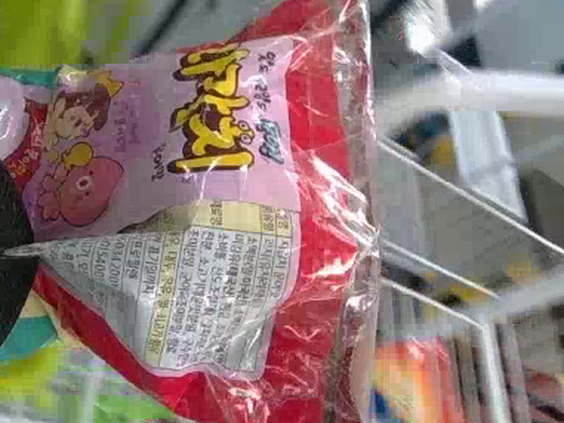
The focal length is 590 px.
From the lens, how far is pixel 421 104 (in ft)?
1.036

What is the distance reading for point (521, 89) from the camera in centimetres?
31.4

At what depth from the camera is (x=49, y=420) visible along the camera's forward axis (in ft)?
2.506

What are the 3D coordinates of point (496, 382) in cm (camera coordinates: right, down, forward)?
(17.9, 14.4, 49.6)

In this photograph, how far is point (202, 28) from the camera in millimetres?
2038

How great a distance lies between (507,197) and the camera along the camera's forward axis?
1.712 m

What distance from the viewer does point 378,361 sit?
45.6 cm

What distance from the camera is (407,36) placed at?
3031 millimetres

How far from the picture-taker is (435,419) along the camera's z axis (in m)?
0.452

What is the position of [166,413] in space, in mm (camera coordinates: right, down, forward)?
(-165, 290, 807)

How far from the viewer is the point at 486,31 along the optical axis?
2.278 meters
